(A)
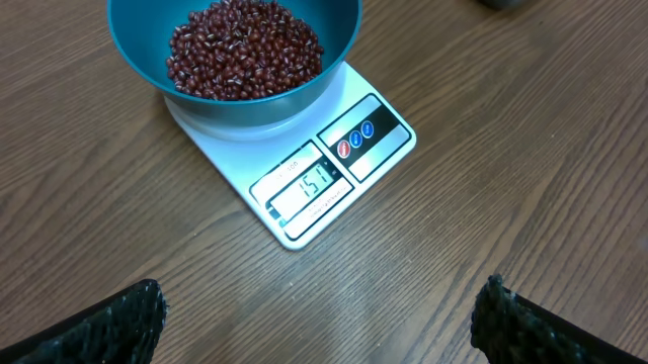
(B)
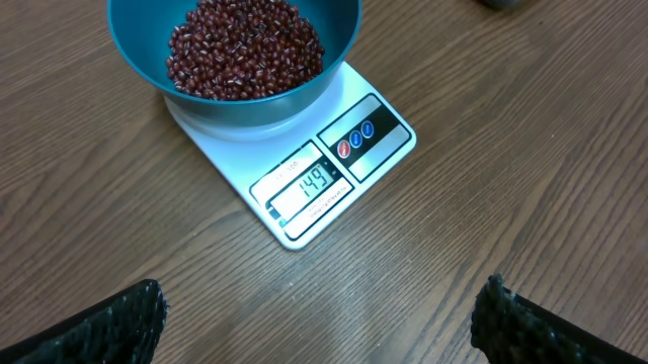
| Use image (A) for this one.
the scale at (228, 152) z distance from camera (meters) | 0.27 |
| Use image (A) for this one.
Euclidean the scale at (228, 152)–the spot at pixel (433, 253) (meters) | 0.19 |
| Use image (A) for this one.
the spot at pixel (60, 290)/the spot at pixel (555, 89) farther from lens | spot at pixel (555, 89) |
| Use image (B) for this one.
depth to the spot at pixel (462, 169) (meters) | 0.30 |
